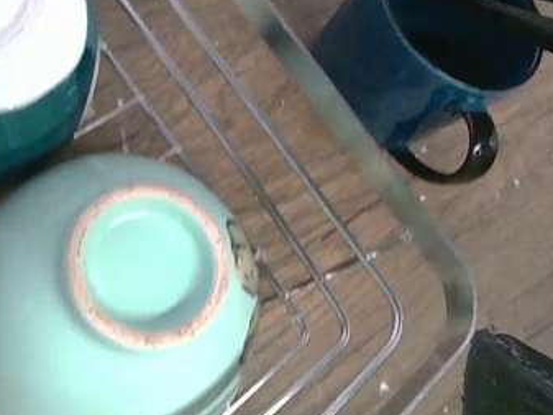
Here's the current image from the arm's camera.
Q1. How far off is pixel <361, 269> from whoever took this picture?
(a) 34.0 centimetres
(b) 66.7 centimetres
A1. a

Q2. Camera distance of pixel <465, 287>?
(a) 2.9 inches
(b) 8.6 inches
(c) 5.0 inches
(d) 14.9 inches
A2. b

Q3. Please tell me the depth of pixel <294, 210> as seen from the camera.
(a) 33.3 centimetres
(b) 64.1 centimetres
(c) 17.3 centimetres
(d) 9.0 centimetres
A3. a

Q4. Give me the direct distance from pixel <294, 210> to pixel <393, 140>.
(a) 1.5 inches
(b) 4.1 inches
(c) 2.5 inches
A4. c

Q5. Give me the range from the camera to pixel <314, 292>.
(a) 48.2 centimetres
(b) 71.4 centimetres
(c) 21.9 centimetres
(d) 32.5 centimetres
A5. d

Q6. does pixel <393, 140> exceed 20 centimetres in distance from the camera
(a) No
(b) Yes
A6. b

